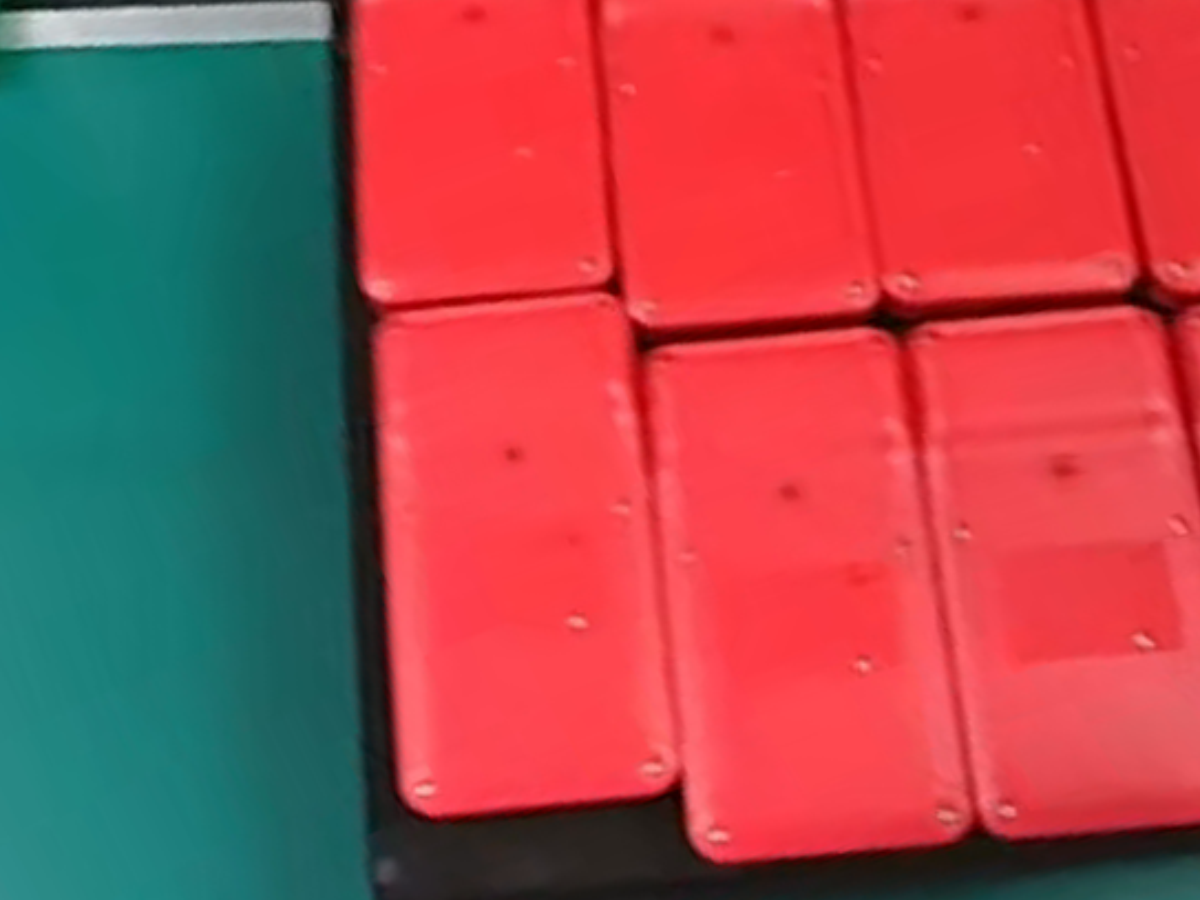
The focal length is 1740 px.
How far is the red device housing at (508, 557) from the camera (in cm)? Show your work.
Opposite edges: (489, 306), (542, 810)
True size ≈ 11.7 cm
Size in pixels = sqrt((542 - 489)^2 + (810 - 306)^2) = 507 px
Distance from the camera = focal length * true size / size in pixels = 1740 * 11.7 / 507 = 40.2 cm
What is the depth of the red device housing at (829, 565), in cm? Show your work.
Opposite edges: (783, 337), (832, 855)
True size ≈ 11.8 cm
Size in pixels = sqrt((832 - 783)^2 + (855 - 337)^2) = 520 px
Distance from the camera = focal length * true size / size in pixels = 1740 * 11.8 / 520 = 39.5 cm
